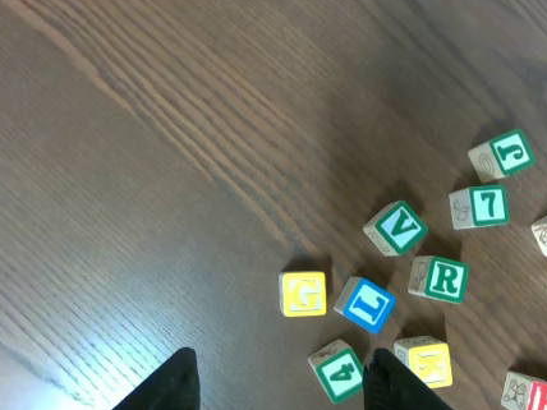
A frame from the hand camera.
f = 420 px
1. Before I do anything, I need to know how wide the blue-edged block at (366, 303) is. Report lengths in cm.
3.6 cm
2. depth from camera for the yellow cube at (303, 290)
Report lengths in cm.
29.1 cm
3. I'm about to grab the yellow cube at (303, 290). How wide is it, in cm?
3.1 cm
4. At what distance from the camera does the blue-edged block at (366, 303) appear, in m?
0.294 m
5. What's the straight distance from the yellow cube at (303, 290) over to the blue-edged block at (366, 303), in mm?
46 mm
